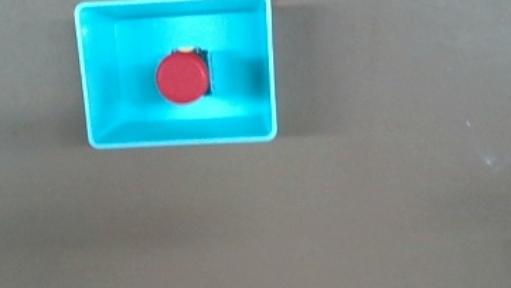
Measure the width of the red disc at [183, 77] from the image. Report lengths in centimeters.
Around 3.9 centimeters, I'd say.
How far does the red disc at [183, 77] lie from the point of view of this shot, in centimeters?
It's about 39.4 centimeters away.
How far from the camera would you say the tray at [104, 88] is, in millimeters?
Its depth is about 444 millimeters.
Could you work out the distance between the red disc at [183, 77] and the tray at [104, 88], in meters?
Roughly 0.085 meters.
